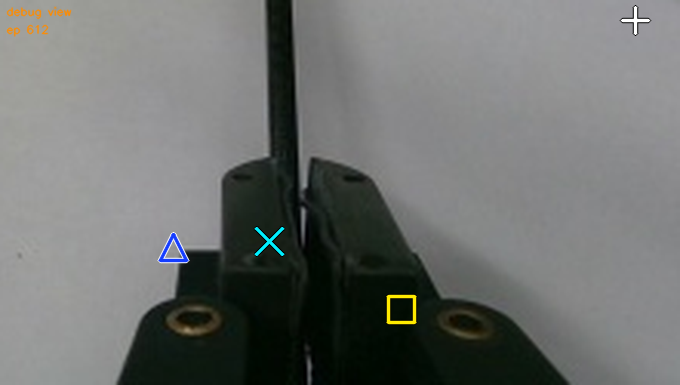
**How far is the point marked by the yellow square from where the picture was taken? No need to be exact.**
Roughly 75 millimeters from the viewpoint.

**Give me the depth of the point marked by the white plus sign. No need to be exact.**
Its depth is about 155 millimeters.

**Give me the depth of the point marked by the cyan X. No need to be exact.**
I'd say 79 millimeters.

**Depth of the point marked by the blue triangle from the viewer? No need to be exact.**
About 133 millimeters from the camera.

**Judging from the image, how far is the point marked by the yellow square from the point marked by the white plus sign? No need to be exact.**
Approximately 110 millimeters.

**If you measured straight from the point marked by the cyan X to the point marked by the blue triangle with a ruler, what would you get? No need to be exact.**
60 millimeters or so.

